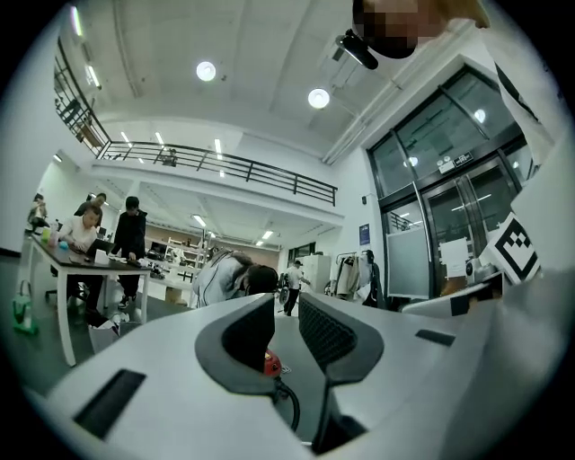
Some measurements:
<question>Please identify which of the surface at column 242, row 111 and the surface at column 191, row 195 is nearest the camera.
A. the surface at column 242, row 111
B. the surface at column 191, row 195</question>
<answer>B. the surface at column 191, row 195</answer>
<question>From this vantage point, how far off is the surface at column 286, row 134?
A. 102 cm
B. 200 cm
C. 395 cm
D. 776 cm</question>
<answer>C. 395 cm</answer>
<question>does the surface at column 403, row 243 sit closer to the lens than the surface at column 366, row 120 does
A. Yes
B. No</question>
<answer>A. Yes</answer>
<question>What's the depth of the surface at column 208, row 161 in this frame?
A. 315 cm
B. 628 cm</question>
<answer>A. 315 cm</answer>
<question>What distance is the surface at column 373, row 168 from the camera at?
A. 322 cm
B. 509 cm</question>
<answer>A. 322 cm</answer>
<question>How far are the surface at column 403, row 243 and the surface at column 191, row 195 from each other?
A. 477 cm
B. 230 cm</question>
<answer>A. 477 cm</answer>
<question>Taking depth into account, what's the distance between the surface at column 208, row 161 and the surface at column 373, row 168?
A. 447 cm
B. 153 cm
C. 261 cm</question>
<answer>A. 447 cm</answer>
